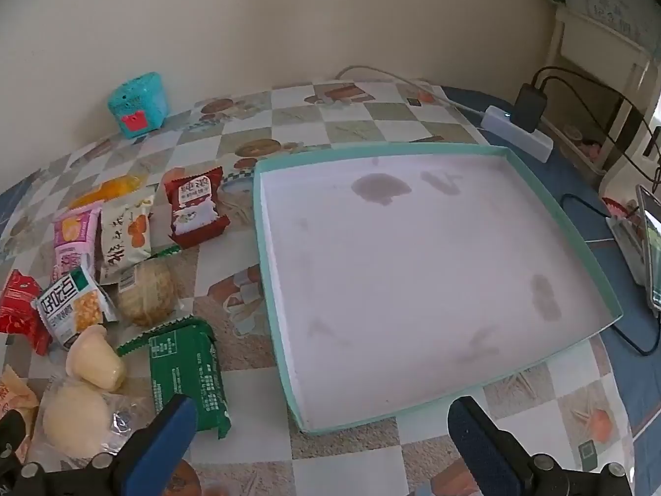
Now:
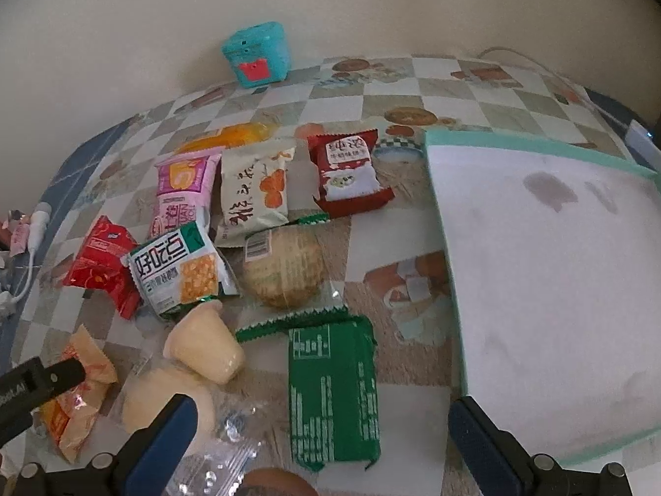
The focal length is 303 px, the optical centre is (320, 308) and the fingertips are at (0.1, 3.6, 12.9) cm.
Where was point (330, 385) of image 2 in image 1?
[178, 374]
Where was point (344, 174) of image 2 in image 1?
[189, 211]
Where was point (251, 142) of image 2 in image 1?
[124, 193]
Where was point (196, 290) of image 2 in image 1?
[87, 320]
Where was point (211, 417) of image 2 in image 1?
[106, 416]
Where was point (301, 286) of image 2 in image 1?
[157, 304]
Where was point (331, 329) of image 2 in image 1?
[176, 333]
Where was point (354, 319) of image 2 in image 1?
[194, 323]
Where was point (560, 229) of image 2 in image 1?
[389, 219]
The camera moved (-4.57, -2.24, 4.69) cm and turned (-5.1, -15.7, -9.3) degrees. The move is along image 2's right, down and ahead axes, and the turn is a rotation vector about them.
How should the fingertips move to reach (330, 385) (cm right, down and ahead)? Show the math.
Same point in image 1: (178, 374)
Lens distortion: too large to triangulate
Estimated depth ≈ 13.9 cm
Right of the camera = (x − centre x) × depth / focal length = (330 − 320) × 13.9 / 303 = 0.5 cm
Down from the camera = (y − centre y) × depth / focal length = (385 − 308) × 13.9 / 303 = 3.5 cm
From the fingertips = (right, down, depth) − fingertips = (0.5, 3.5, 13.9) − (0.1, 3.6, 12.9) = (0.4, -0.1, 1.0) cm
Would closing now pinch that exact spot? maybe
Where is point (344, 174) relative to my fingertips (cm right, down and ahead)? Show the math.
Same point in image 1: (189, 211)
Lens distortion: too large to triangulate
Estimated depth ≈ 19.3 cm
Right of the camera ≈ 1.7 cm
Down from the camera ≈ -9.1 cm
From the fingertips = (right, down, depth) − fingertips = (1.7, -9.1, 19.3) − (0.1, 3.6, 12.9) = (1.6, -12.7, 6.4) cm
Would closing now pinch that exact spot? no
